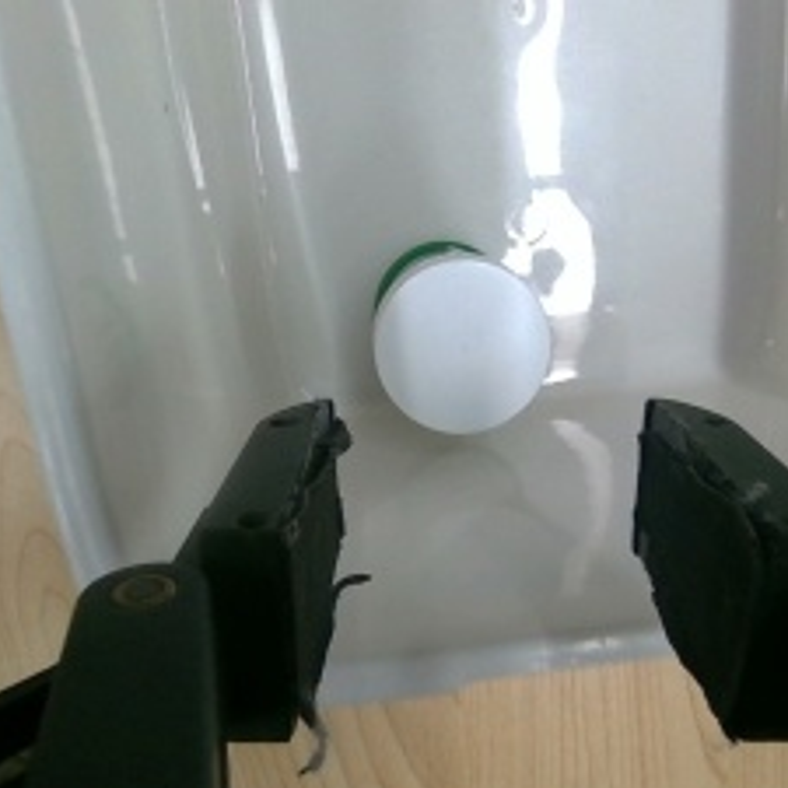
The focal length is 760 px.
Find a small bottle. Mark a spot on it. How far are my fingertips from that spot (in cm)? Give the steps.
Where the fingertips would meet: at (489, 464), depth ~ 11.2 cm
Small bottle: at (460, 344), depth ~ 16.7 cm
Ahead = object depth - fingertip depth = 16.7 - 11.2 = 5.5 cm
Right of the fingertips ~ -0.2 cm
Down from the fingertips ~ -2.3 cm
Straight-line distance = sqrt(ahead**2 + right**2 + down**2) = sqrt(5.5**2 + (-0.2)**2 + (-2.3)**2) = 6.0 cm
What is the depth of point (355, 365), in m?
0.229
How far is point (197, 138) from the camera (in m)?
0.207
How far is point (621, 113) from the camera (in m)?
0.214
